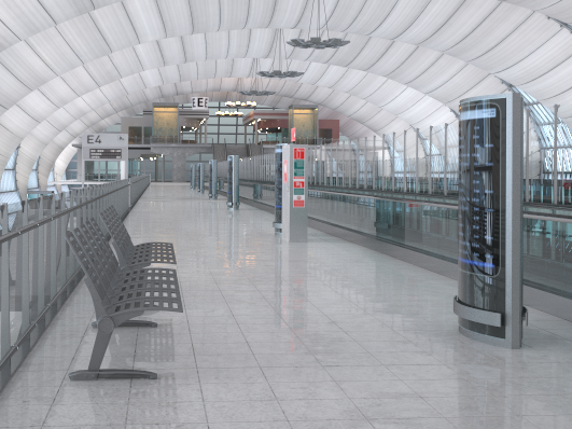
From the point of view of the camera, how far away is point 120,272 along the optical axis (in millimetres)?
8114

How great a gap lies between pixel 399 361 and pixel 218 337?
1555 millimetres

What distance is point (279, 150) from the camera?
19.5m

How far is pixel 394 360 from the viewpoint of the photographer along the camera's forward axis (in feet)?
21.8

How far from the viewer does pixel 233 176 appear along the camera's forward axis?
32.9 m

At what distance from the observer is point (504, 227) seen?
711 centimetres

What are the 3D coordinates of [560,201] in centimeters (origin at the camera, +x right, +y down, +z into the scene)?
(358, -18, 1255)

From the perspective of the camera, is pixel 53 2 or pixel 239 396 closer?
pixel 239 396

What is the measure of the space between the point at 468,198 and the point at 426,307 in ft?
6.56

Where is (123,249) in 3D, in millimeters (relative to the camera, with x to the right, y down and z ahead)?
(-1570, 336, 9213)

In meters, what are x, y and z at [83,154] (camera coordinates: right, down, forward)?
(-6.94, -2.05, 32.52)

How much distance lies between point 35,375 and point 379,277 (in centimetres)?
646

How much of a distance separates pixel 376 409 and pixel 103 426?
147 centimetres

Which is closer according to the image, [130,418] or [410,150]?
[130,418]

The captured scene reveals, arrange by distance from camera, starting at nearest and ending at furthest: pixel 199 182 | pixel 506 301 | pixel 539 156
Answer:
1. pixel 506 301
2. pixel 539 156
3. pixel 199 182

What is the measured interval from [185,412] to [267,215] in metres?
24.0

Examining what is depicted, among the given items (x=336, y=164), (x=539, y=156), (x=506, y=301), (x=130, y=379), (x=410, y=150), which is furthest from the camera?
(x=336, y=164)

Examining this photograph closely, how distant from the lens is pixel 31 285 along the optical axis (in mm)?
7771

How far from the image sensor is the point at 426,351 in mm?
6980

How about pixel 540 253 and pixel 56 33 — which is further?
pixel 56 33

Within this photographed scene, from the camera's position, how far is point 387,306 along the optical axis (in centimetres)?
929

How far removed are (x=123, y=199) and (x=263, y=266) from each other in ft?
49.2

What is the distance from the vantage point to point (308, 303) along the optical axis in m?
9.47
